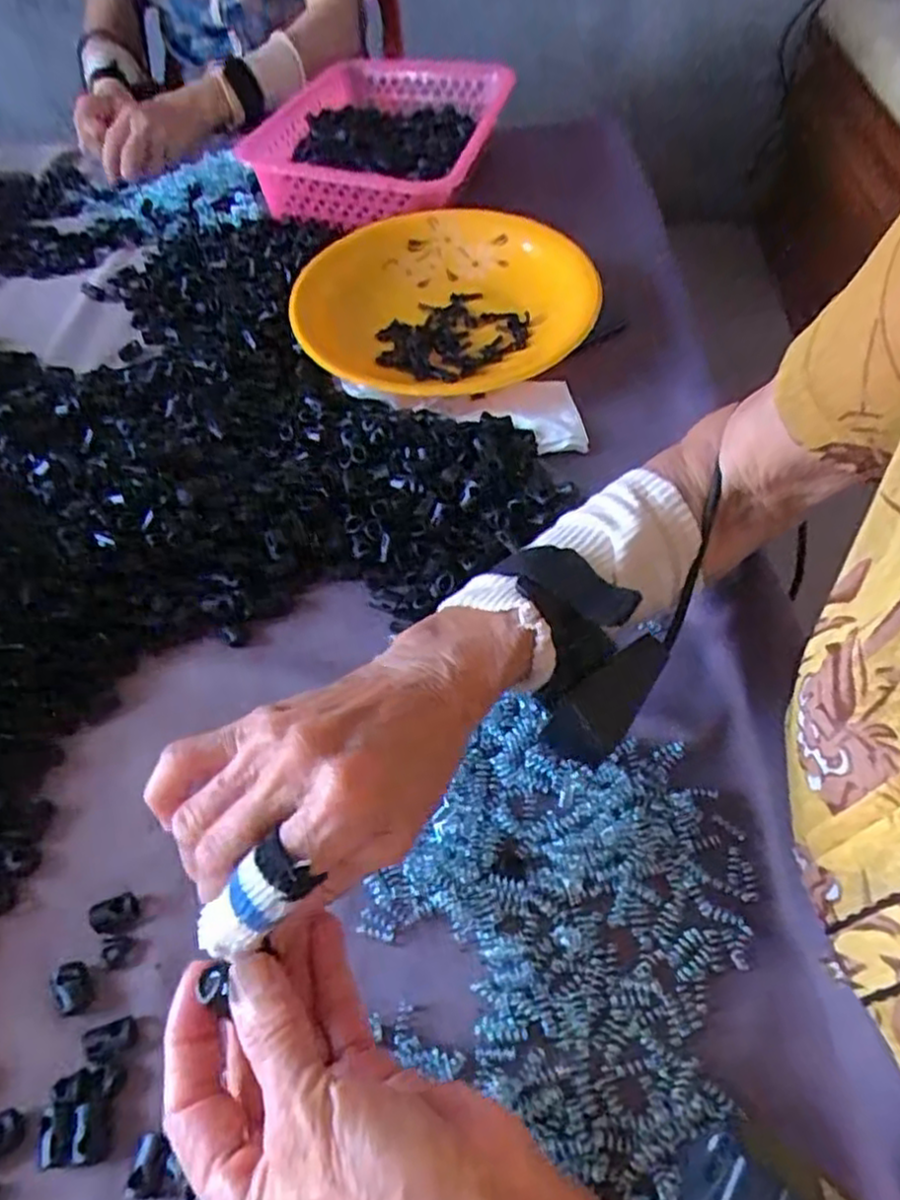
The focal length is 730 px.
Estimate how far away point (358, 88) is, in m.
0.735
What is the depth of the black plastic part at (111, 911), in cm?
33.8
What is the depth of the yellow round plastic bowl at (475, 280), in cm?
60.8
